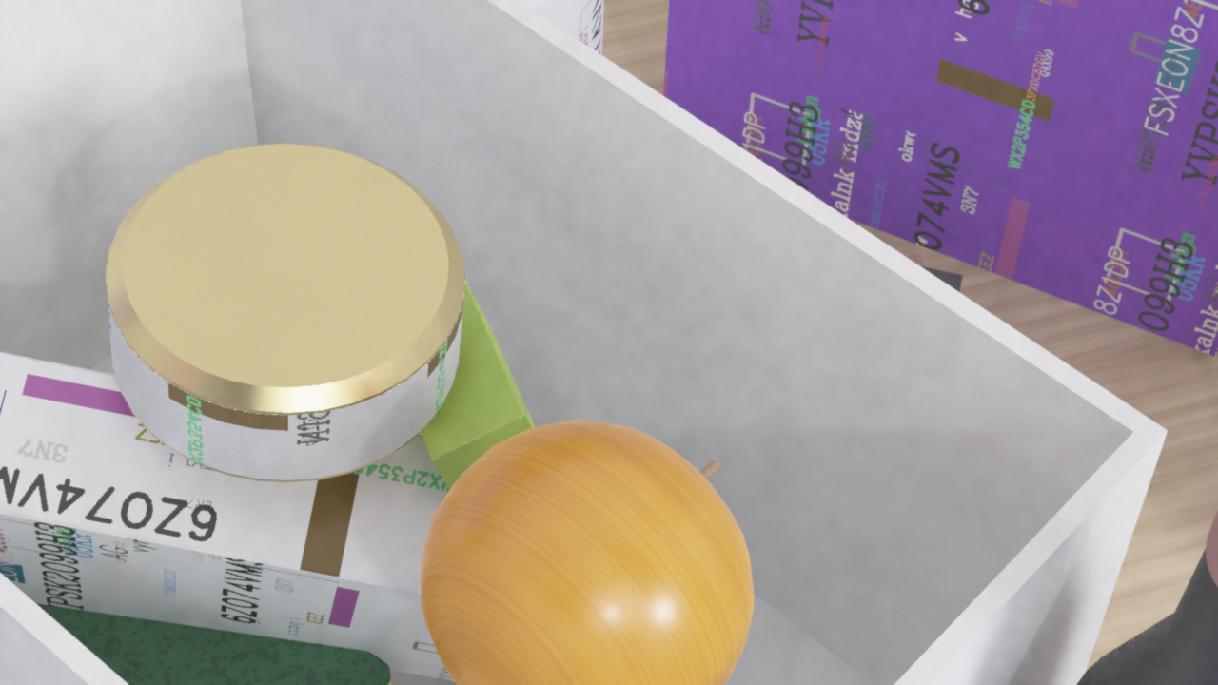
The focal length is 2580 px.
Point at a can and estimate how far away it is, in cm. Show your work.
Location: (284, 311)
Edges: (108, 313), (461, 313)
Span in the image = 461 - 108 = 353 px
Real span ≈ 8.2 cm
Depth = focal length · real span / span in the image = 2580 · 8.2 / 353 = 59.9 cm
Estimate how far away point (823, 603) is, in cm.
70.7
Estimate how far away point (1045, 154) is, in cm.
75.9
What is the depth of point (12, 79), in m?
0.67
